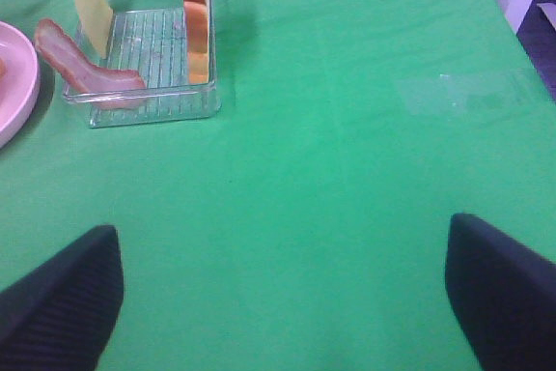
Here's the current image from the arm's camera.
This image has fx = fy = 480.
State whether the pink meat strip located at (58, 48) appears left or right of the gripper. Left.
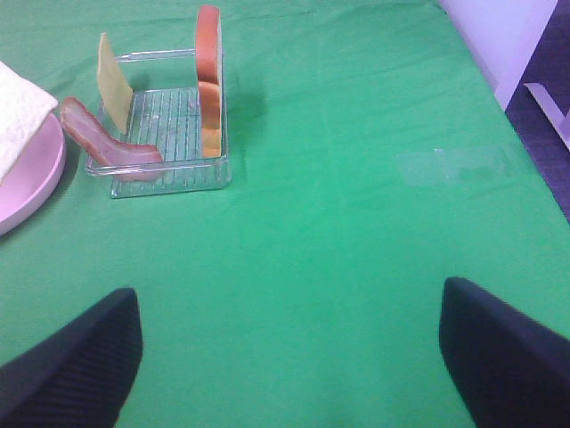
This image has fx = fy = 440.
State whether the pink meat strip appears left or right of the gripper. Left.
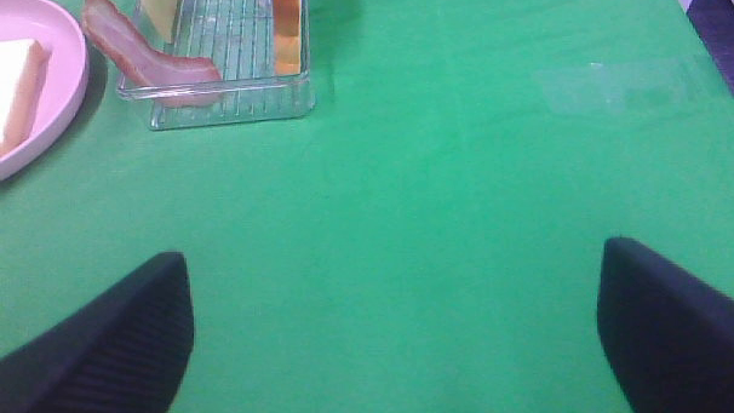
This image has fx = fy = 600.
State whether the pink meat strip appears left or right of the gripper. Left.
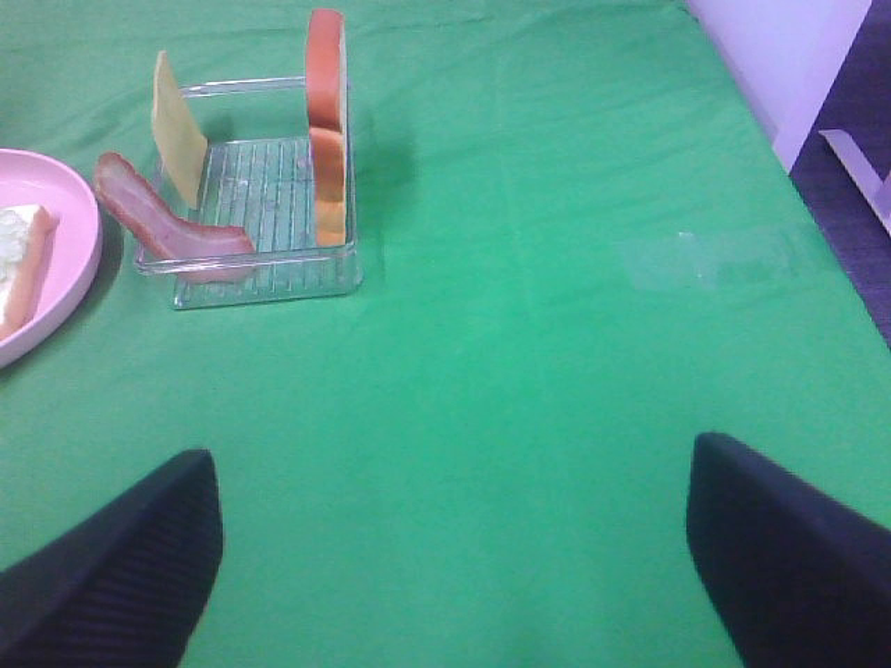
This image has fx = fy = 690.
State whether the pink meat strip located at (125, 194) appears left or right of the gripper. Left.
